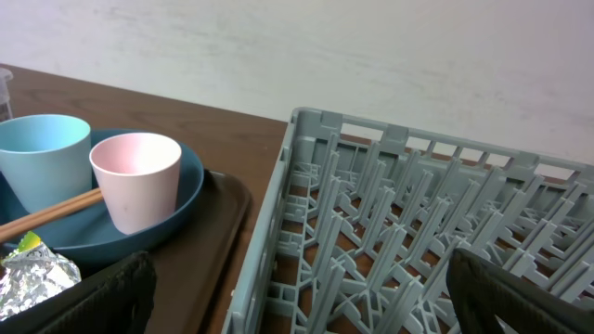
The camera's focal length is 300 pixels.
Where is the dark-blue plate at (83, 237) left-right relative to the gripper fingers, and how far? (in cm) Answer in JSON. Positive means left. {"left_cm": 20.0}
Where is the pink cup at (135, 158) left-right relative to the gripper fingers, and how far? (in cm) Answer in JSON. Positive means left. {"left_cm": 16.2}
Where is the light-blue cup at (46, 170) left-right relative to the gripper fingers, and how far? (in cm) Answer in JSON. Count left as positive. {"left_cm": 21.4}
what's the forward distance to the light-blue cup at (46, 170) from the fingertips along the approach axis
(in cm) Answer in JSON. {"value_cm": 15.8}
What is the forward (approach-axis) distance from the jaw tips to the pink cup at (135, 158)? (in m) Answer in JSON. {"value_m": 0.205}
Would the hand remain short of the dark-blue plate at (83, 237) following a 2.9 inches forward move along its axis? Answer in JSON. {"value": true}
